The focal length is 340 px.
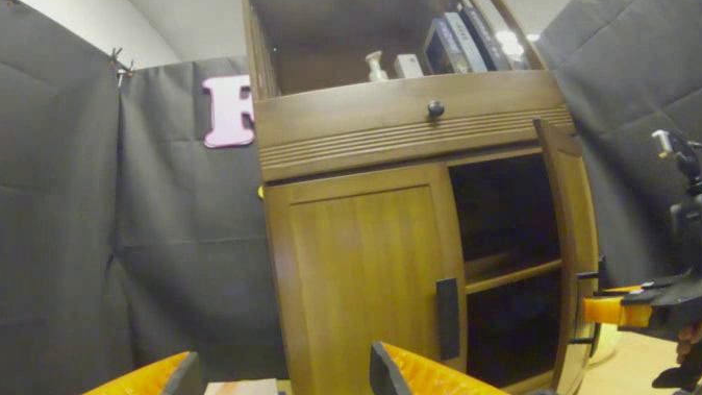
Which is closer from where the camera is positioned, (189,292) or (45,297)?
(45,297)

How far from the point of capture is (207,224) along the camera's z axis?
40.63 inches

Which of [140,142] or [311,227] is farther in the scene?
[140,142]

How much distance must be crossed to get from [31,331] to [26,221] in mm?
330

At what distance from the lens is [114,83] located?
3.459 feet

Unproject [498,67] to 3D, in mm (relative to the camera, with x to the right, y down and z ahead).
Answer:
(374, -345, 700)

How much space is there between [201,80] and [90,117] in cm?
50.4

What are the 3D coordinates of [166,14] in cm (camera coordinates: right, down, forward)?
(-132.7, -162.2, 189.9)

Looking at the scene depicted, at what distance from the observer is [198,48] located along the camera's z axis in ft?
7.832

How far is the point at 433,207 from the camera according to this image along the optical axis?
0.520m

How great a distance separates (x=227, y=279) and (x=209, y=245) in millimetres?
143

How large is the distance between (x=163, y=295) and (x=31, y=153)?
2.166ft

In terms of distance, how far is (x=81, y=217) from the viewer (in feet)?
2.497

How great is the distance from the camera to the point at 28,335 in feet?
1.442

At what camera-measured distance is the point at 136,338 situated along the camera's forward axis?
0.835m

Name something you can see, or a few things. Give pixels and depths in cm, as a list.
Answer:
- shoe cabinet [407,228]: 51.2 cm

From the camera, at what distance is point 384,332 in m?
0.493

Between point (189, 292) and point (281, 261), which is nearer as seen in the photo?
point (281, 261)
